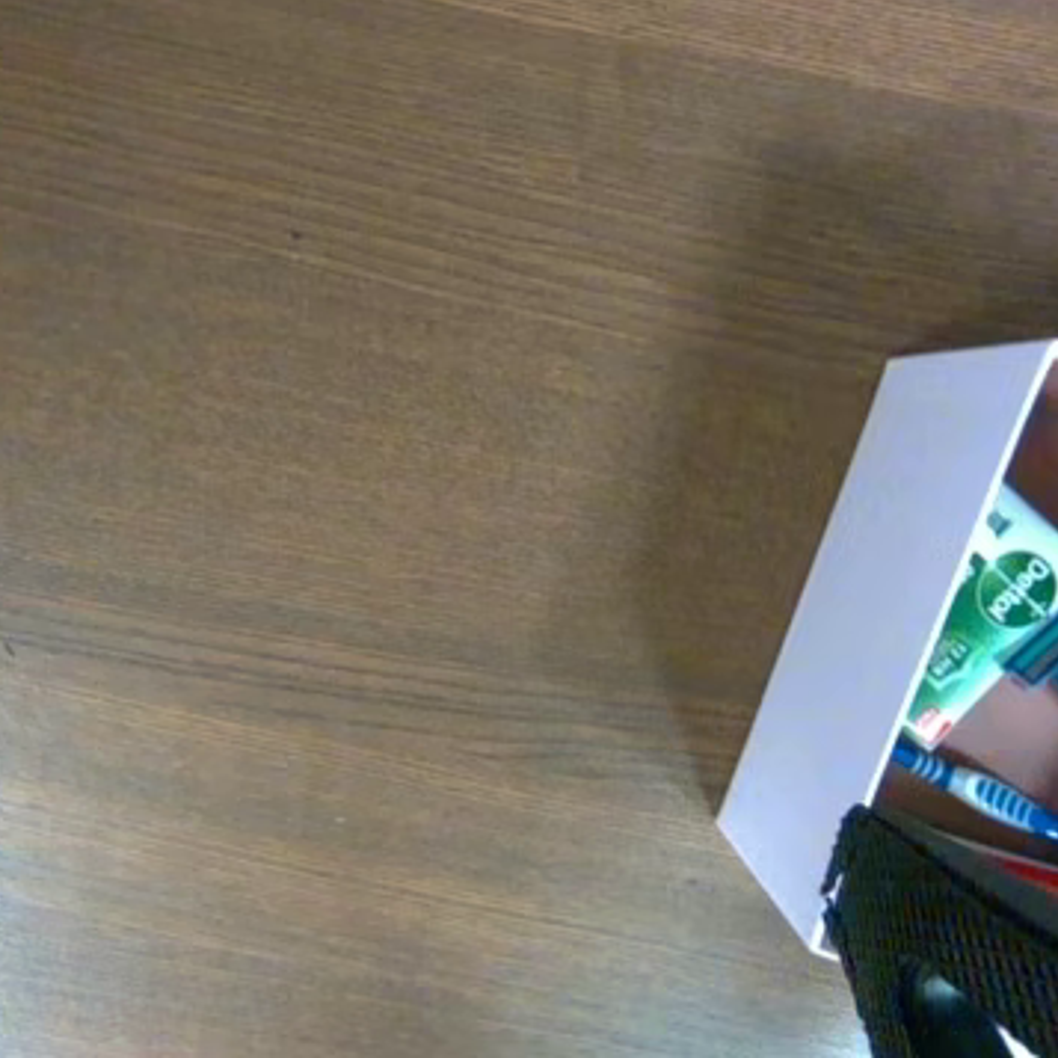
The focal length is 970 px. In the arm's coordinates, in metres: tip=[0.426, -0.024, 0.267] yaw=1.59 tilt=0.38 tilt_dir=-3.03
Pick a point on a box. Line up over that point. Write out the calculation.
Box: at (1056, 419)
Going straight down, the gripper lands at: (411, 558)
Offset right in the picture ≈ 0.237 m
Offset up in the picture ≈ 0.055 m
Picture right, in the arm's axes = (cos(yaw), sin(yaw)) = (cos(1.59), sin(1.59)) = (-0.019, 1.000)
Picture up, in the arm's axes = (-sin(yaw), cos(yaw)) = (-1.000, -0.019)
Move = offset right × picture right + offset up × picture up = 0.237 × (-0.019, 1.000) + 0.055 × (-1.000, -0.019) = (-0.060, 0.236) m
New position = tip + move = (0.426, -0.024) + (-0.060, 0.236) = (0.366, 0.212) m
Distance to move = √((-0.060)² + 0.236²) = 0.244 m
Already lined up (within 0.02 m)? 0.244 ≥ 0.02, so no
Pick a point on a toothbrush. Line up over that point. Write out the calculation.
Toothbrush: at (970, 786)
Going straight down, the gripper lands at: (411, 558)
Offset right in the picture ≈ 0.211 m
Offset up in the picture ≈ -0.082 m
Picture right, in the arm's axes = (cos(yaw), sin(yaw)) = (cos(1.59), sin(1.59)) = (-0.019, 1.000)
Picture up, in the arm's axes = (-sin(yaw), cos(yaw)) = (-1.000, -0.019)
Move = offset right × picture right + offset up × picture up = 0.211 × (-0.019, 1.000) + (-0.082) × (-1.000, -0.019) = (0.078, 0.213) m
New position = tip + move = (0.426, -0.024) + (0.078, 0.213) = (0.504, 0.189) m
Distance to move = √(0.078² + 0.213²) = 0.227 m
Already lined up (within 0.02 m)? 0.227 ≥ 0.02, so no
